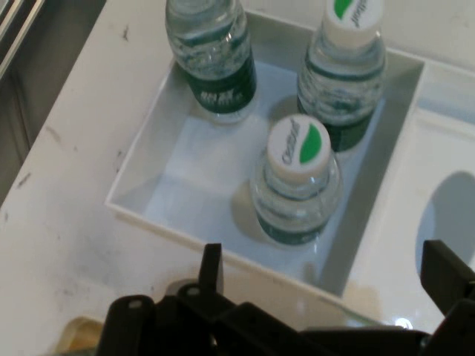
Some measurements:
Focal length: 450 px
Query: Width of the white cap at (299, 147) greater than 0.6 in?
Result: yes
